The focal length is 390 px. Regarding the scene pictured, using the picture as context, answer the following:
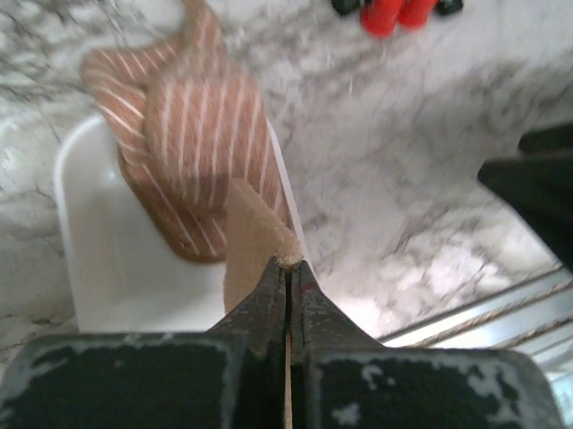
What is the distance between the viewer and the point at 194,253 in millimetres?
330

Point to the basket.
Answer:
[108, 269]

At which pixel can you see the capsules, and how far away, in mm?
[397, 2], 363 mm

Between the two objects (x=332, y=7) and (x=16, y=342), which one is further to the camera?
(x=332, y=7)

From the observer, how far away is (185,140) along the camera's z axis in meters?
0.292

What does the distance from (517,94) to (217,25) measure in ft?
1.023

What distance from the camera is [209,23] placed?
35.6 centimetres

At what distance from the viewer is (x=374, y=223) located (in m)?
0.355

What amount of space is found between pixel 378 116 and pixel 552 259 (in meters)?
0.220

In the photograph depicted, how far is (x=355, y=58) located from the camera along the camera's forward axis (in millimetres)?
386

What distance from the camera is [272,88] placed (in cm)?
37.0

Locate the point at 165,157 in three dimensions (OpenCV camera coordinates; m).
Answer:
(-0.093, -0.044, 0.301)

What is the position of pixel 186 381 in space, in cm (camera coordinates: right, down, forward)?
(-0.8, 1.4, 3.2)

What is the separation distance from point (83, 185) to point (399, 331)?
291 mm

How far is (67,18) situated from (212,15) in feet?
0.450

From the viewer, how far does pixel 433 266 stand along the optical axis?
353mm

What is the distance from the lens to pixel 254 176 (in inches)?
11.65

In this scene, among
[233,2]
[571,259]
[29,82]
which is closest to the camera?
[571,259]

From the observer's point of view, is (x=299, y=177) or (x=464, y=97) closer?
(x=299, y=177)
